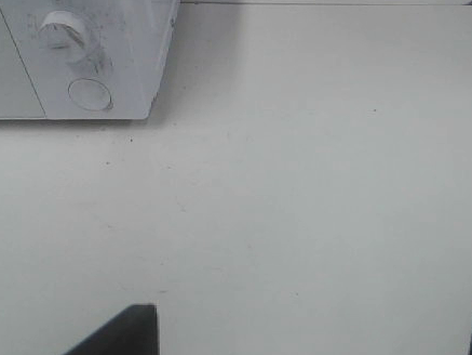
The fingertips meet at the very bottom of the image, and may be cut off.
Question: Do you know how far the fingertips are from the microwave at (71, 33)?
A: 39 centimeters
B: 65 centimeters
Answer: A

